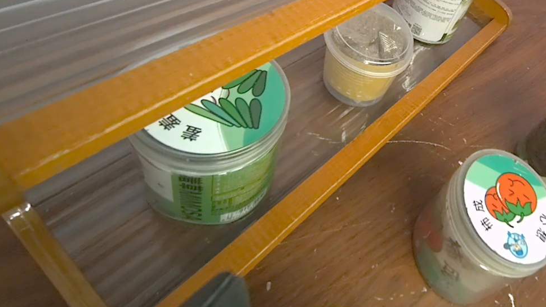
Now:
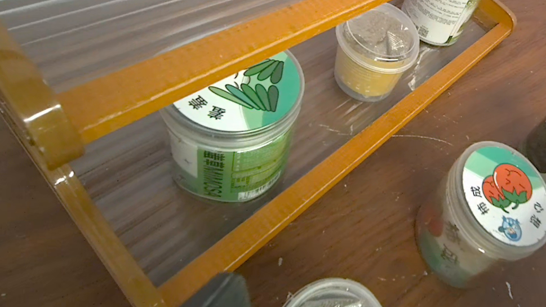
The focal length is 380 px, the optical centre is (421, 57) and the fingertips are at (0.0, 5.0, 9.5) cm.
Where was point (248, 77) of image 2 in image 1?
[227, 90]
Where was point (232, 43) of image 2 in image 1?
[205, 59]
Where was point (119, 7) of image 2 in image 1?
[70, 19]
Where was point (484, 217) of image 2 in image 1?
[488, 234]
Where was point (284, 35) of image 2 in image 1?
[265, 46]
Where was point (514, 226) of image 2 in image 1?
[519, 242]
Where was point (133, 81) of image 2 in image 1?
[84, 111]
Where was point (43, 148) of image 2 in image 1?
out of view
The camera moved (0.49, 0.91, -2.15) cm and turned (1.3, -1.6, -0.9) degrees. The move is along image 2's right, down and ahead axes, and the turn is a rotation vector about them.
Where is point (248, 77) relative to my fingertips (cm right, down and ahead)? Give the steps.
In image 1: (227, 90)
Lens distortion: small
Without the rotation = (227, 90) rotated by (-1.3, 1.6, 0.9) degrees = (239, 95)
Disparity in y = 95 − 77 = 18 px
Pixels from centre = 95 − 57 = 38 px
Depth = (focal length × move down − pixels from centre × move ahead) / disparity = (380 × 0.91 − 38 × (-2.15)) / 18 = (345.8 − (-81.7)) / 18 = 427.5 / 18 = 23.8 cm
Right of the camera ≈ -10.9 cm
Down from the camera ≈ 1.1 cm
Offset = (right, down, depth) − fingertips = (-10.9, 1.1, 23.8) − (0.0, 5.0, 9.5) = (-10.9, -3.9, 14.3) cm
Is that point where the fingertips would close? no
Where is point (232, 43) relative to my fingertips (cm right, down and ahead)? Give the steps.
In image 1: (205, 59)
Lens distortion: small
Without the rotation = (205, 59) rotated by (-1.3, 1.6, 0.9) degrees = (219, 64)
Disparity in y = 64 − 43 = 21 px
Pixels from centre = 64 − 57 = 7 px
Depth = (focal length × move down − pixels from centre × move ahead) / disparity = (380 × 0.91 − 7 × (-2.15)) / 21 = (345.8 − (-15.05)) / 21 = 360.85 / 21 = 17.2 cm
Right of the camera = (x − centre x) × depth / focal length = (232 − 421) × 17.2 / 380 = -8.6 cm
Down from the camera = (y − centre y) × depth / focal length = (43 − 57) × 17.2 / 380 = -0.6 cm
Offset = (right, down, depth) − fingertips = (-8.6, -0.6, 17.2) − (0.0, 5.0, 9.5) = (-8.6, -5.6, 7.7) cm
Is that point where the fingertips would close? no
